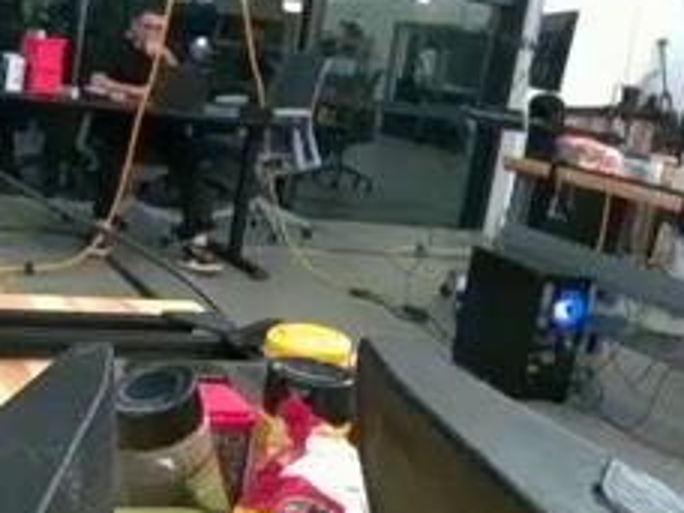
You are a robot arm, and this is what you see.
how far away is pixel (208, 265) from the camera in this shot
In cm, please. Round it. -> 460 centimetres.
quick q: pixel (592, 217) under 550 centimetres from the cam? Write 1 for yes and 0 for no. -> 1
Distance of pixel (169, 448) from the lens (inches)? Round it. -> 17 inches.
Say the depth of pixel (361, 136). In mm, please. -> 5412 millimetres.
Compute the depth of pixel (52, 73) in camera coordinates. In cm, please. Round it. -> 404 centimetres.
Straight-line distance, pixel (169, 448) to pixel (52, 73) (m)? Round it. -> 3.88 metres.
